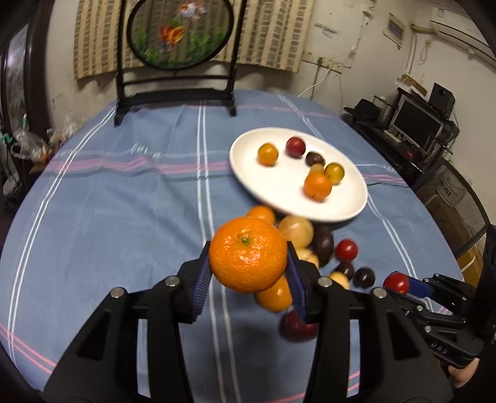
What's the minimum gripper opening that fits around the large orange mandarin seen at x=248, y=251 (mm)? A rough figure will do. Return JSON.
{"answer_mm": 42}
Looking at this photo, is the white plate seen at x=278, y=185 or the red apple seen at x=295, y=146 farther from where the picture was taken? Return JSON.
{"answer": "red apple"}
